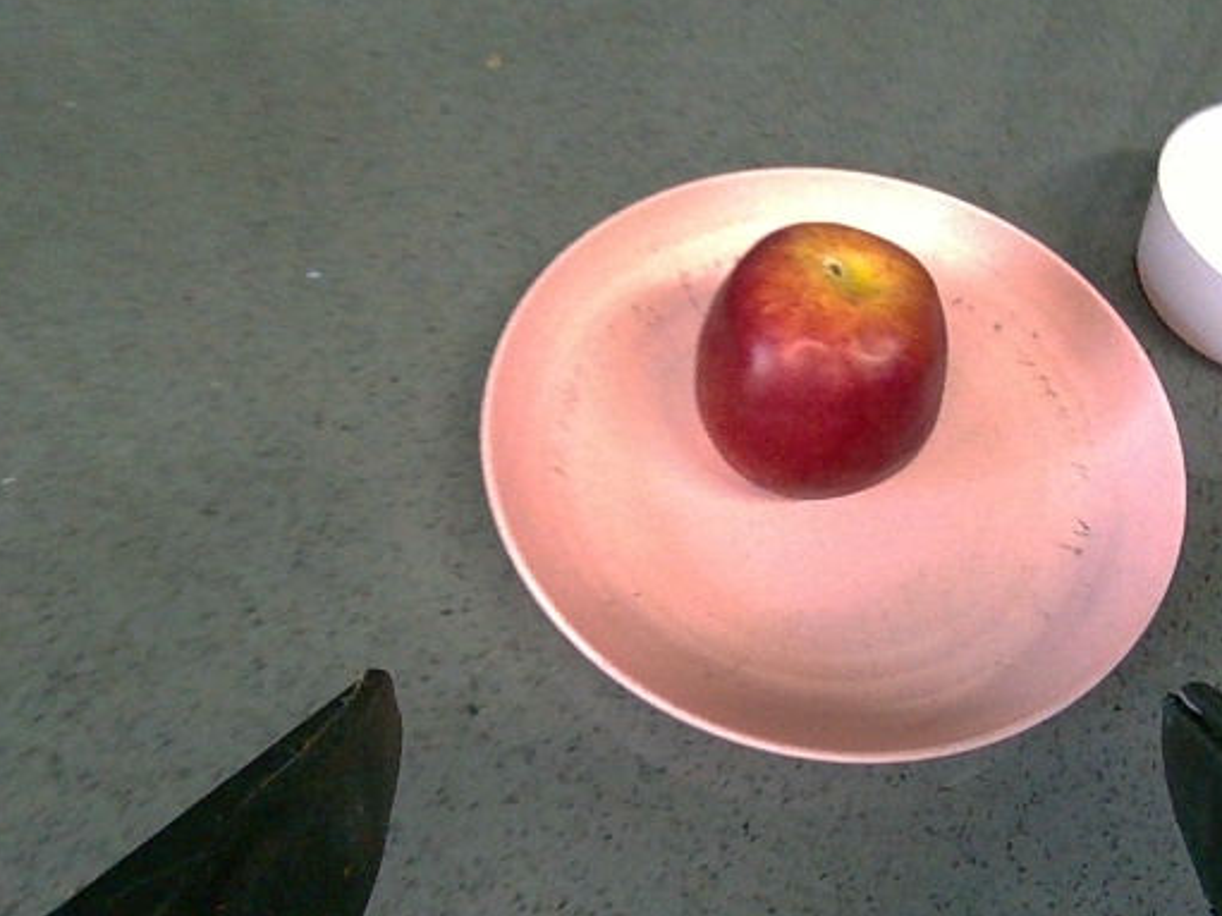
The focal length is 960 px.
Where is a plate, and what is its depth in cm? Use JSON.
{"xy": [644, 572], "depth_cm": 30.3}
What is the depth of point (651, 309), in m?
0.358
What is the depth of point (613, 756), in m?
0.277
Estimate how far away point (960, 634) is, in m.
0.297
